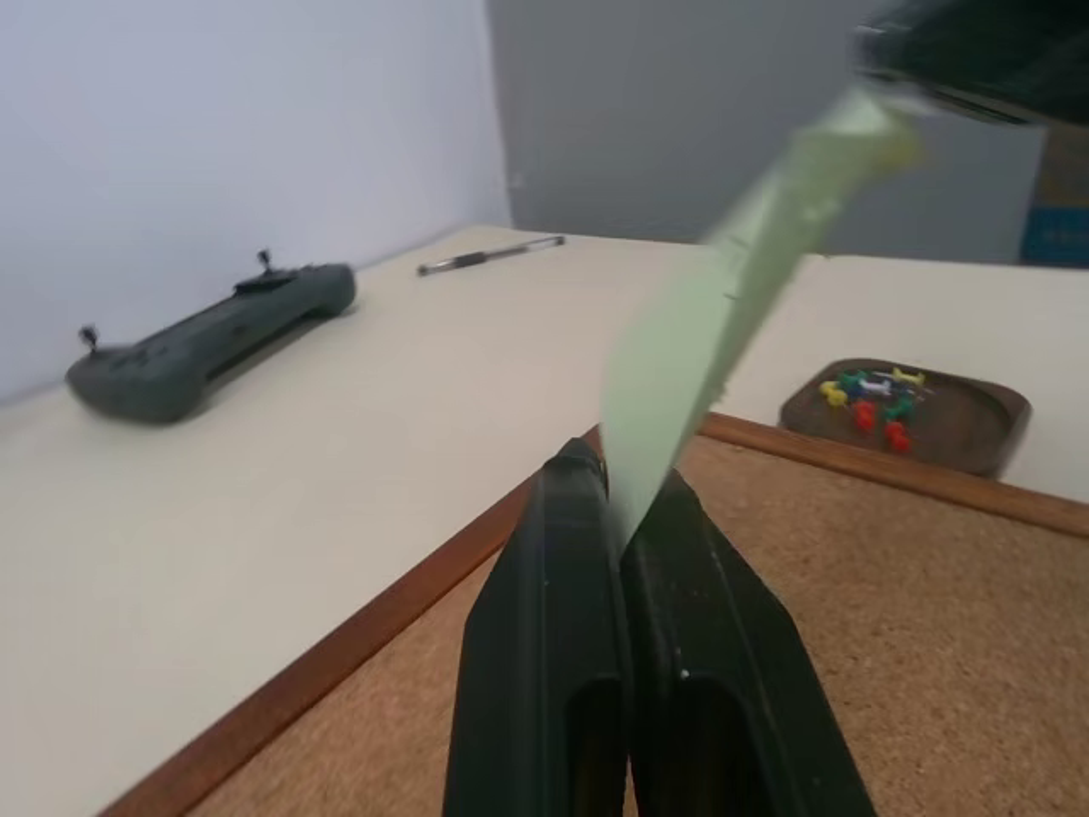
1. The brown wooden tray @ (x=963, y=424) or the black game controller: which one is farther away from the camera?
The black game controller
